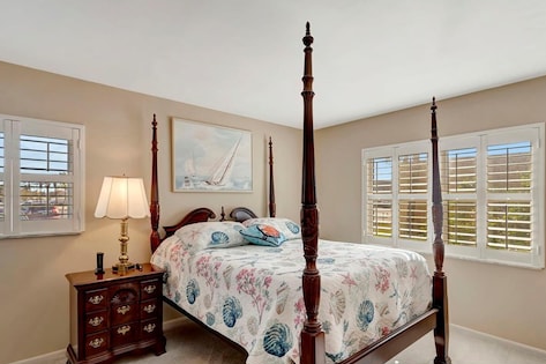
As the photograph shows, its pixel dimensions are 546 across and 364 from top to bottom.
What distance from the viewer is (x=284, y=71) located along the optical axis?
8.79 feet

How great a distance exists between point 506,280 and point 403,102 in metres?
2.08

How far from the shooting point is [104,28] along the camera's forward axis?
6.99 ft

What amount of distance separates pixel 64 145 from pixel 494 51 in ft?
11.8

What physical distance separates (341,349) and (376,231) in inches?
98.8

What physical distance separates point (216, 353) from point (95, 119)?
243cm

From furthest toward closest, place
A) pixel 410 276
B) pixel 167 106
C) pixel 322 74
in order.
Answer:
pixel 167 106 → pixel 322 74 → pixel 410 276

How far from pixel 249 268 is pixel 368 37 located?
1758 millimetres

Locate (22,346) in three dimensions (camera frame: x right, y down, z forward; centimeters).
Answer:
(-205, 136, 261)

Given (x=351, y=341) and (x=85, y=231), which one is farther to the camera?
(x=85, y=231)

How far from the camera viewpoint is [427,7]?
1.75 meters

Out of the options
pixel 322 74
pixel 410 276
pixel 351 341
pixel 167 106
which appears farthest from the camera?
pixel 167 106

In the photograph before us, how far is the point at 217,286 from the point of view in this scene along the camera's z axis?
2.25 m

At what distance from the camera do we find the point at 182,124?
11.6 feet

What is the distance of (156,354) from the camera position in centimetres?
268

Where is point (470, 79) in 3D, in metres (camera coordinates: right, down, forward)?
(1.79, -0.92, 2.71)

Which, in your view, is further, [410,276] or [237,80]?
[237,80]

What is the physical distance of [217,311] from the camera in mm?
2185

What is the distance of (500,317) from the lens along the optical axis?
8.90 feet

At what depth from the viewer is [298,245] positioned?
304cm

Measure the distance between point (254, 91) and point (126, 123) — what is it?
132cm

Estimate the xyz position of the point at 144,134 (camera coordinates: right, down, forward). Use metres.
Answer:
(-1.31, -0.48, 3.32)
